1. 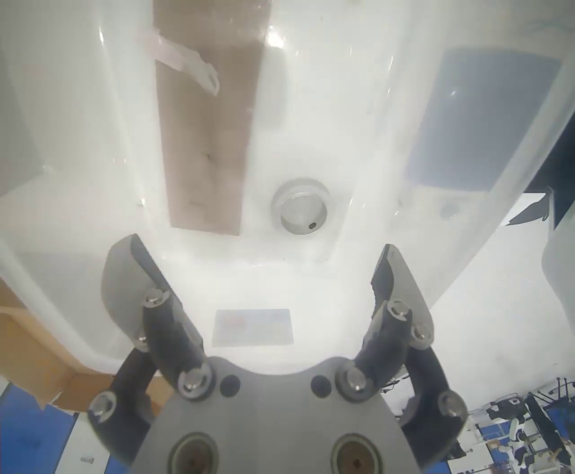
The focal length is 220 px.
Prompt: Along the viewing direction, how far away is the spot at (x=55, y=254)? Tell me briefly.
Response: The spot at (x=55, y=254) sits about 0.205 m away.

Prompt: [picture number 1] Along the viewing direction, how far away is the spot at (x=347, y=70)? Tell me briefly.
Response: I'd estimate 0.124 m.

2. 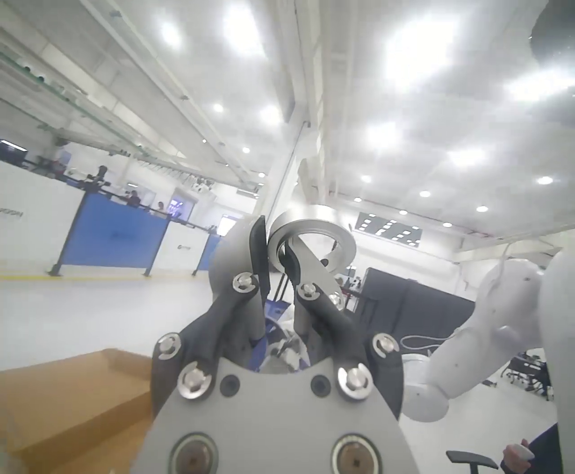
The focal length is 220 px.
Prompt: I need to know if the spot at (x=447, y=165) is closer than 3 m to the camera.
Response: No.

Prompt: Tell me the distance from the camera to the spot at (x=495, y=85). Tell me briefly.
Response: I'd say 3.458 m.

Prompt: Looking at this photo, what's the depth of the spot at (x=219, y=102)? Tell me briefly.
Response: Approximately 5.056 m.

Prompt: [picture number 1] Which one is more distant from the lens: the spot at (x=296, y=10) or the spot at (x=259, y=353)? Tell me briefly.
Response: My answer is the spot at (x=259, y=353).

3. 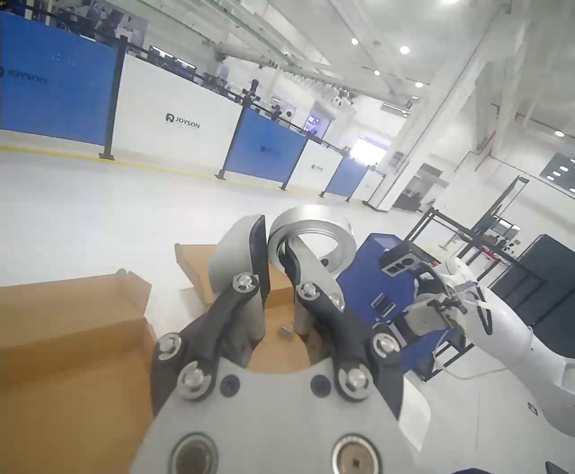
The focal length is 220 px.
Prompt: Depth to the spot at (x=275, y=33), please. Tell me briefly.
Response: About 5.031 m.

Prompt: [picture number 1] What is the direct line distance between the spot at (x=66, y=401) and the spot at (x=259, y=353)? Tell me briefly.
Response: That's roughly 0.371 m.

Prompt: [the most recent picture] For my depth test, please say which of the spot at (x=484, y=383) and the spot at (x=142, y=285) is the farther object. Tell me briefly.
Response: The spot at (x=484, y=383), by depth.

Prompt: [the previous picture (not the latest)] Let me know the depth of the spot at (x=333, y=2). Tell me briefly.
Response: Roughly 3.490 m from the viewpoint.

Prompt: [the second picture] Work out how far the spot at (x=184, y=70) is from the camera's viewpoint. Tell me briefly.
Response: Depth: 4.341 m.

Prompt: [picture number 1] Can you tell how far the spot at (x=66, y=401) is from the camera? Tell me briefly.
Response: I'd estimate 0.345 m.

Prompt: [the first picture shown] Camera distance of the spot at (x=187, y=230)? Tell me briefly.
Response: Roughly 0.193 m from the viewpoint.

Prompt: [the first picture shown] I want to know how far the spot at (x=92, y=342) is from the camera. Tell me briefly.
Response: The camera is 0.313 m from the spot at (x=92, y=342).

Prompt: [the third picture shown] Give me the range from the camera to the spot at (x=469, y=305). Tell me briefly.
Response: It's about 0.319 m away.

